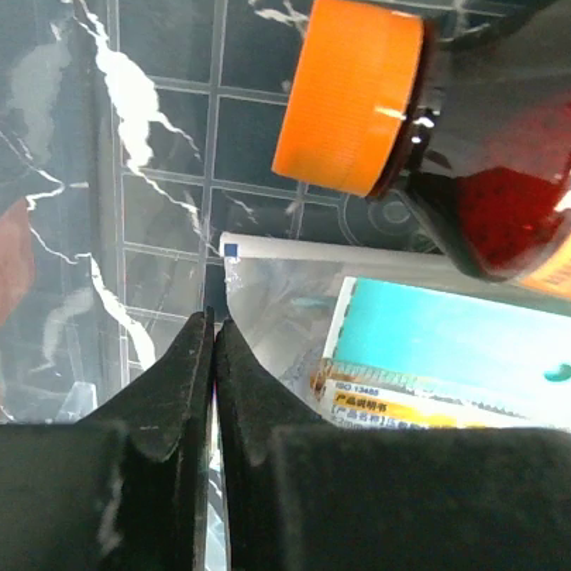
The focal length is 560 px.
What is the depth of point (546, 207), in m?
0.073
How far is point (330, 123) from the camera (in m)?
0.080
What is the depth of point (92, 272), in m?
0.152
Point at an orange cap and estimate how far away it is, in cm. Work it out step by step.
Position in the image: (358, 65)
Edge pixels: (326, 187), (373, 5)
Size in pixels = √((373 − 326)² + (187 − 5)²) = 188 px
True size ≈ 2.7 cm
Distance from the camera = focal length × true size ÷ size in pixels = 560 × 2.7 ÷ 188 = 8.0 cm
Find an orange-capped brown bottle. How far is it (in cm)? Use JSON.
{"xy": [530, 140], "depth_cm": 7.2}
